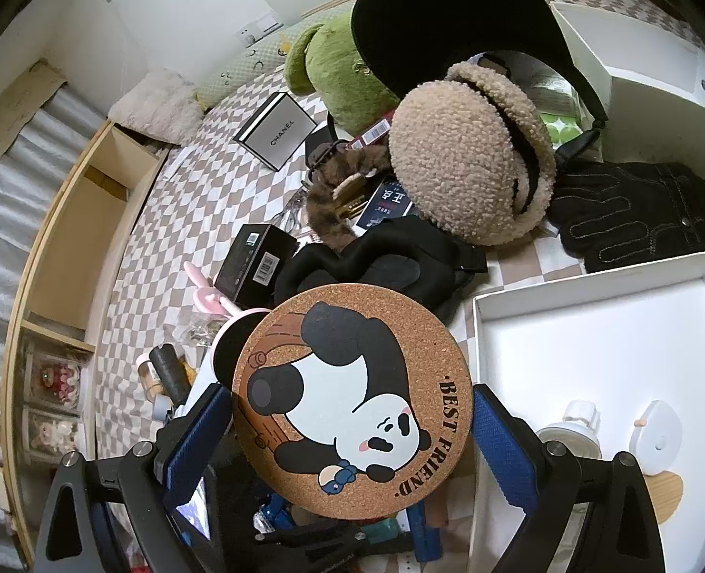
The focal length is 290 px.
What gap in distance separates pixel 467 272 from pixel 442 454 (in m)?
0.166

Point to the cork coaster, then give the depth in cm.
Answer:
(351, 401), 9.9 cm

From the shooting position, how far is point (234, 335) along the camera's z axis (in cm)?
25.7

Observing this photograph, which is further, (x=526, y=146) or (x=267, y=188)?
(x=267, y=188)

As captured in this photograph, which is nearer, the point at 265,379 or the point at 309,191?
the point at 265,379

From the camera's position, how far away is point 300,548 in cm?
12.5

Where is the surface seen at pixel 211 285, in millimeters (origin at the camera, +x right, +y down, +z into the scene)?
(-222, -4, 425)

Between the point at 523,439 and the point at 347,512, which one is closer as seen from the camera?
the point at 523,439

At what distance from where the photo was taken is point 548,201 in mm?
213

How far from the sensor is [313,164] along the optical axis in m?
0.357

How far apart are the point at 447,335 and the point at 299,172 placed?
1.338 ft

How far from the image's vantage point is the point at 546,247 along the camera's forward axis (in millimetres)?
228

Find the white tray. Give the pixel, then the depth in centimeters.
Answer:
[584, 339], 18.0 centimeters

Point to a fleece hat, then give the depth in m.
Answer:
(470, 153), 0.173 m

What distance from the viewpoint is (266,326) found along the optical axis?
0.354ft

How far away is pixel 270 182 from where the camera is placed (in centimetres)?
47.6

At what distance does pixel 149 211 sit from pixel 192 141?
0.277m

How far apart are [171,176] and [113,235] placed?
0.381m

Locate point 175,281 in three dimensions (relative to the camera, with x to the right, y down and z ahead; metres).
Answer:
(-0.346, -0.014, 0.502)

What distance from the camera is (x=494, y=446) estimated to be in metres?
0.078
